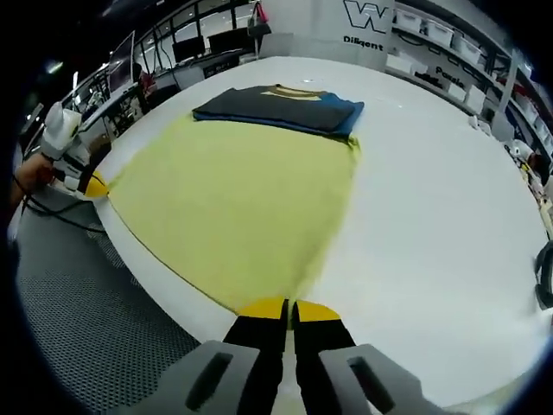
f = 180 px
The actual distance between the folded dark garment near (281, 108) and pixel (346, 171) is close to 18.5 centimeters.
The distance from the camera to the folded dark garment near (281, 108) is 28.8 centimeters.
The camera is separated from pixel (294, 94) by 33.6 centimeters.
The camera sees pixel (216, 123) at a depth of 28.3 centimeters.
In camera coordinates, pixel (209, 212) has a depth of 17.6 centimeters.
